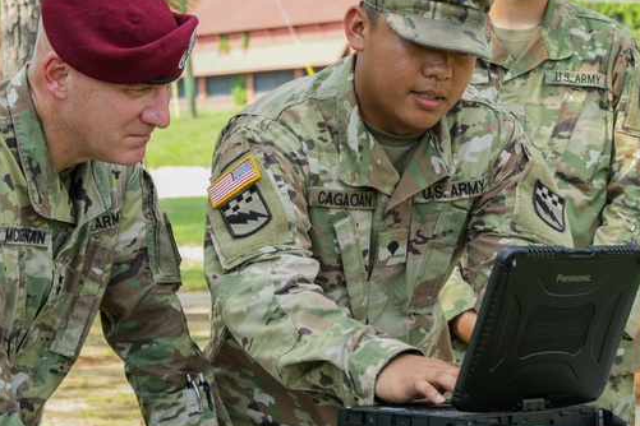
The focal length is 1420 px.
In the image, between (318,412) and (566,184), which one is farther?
(566,184)

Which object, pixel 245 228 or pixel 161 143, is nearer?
pixel 245 228

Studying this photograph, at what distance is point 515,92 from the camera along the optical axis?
13.0 feet

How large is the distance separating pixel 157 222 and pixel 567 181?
1468mm

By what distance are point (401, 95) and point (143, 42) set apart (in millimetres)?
558

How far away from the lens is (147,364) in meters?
2.88

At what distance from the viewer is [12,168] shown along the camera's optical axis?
2.55 metres

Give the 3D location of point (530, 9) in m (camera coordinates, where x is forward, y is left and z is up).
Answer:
(4.02, -0.60, 0.58)

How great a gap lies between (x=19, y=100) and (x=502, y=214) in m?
1.06

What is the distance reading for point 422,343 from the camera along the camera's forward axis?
122 inches

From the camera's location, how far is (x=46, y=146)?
2613 millimetres

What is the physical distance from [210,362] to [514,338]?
1.17 meters

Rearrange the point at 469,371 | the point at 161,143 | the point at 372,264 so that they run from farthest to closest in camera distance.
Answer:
1. the point at 161,143
2. the point at 372,264
3. the point at 469,371

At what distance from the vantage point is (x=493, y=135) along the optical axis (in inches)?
121

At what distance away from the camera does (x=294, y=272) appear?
8.66ft

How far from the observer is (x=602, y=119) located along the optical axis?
400cm

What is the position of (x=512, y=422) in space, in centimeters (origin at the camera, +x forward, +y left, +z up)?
(215, -29, -32)

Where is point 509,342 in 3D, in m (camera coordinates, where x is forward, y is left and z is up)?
(2.12, -0.28, -0.19)

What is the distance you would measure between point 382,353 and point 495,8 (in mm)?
1920

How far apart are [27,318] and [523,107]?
5.86 ft

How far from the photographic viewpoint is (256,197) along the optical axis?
2.73 m

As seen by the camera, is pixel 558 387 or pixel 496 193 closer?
pixel 558 387

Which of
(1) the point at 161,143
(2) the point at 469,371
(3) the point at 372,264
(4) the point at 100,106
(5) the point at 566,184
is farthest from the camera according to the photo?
(1) the point at 161,143
